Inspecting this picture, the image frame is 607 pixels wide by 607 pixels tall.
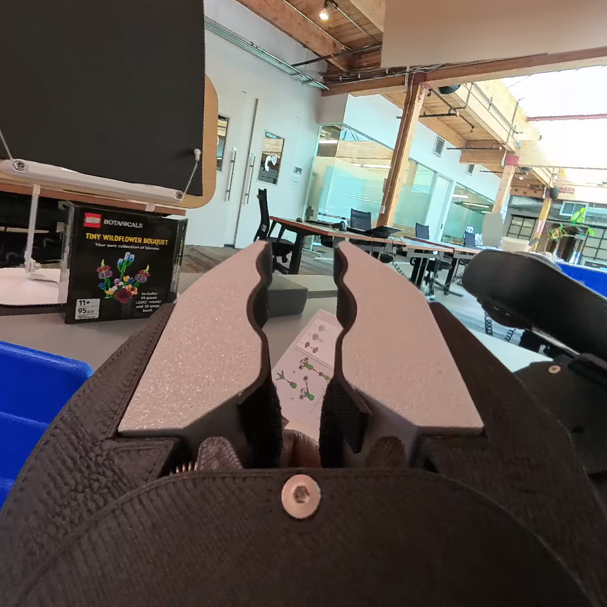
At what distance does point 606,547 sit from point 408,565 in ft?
0.099

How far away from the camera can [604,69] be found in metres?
3.787

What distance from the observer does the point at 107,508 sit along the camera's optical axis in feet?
0.172

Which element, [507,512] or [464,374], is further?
[464,374]

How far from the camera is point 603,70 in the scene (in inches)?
150.00

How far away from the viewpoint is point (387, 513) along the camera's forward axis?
51 mm

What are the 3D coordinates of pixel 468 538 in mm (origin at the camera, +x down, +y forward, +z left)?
(32, 48, -23)

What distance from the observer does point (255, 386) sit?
2.85 inches

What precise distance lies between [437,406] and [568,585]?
1.12 inches

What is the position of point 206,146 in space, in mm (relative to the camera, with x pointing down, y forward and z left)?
(-270, 540, 166)

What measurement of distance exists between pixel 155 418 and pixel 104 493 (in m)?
0.014

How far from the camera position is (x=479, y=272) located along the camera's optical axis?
15.3 centimetres

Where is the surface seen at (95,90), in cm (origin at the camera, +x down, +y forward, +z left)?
(-28.6, 41.4, 27.8)

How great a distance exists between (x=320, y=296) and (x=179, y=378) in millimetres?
661

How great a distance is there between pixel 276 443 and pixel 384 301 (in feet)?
0.184

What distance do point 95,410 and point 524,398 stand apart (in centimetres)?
8.6

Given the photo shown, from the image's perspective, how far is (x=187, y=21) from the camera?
1.621 feet

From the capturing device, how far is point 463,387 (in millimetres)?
72

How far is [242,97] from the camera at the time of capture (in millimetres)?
4641
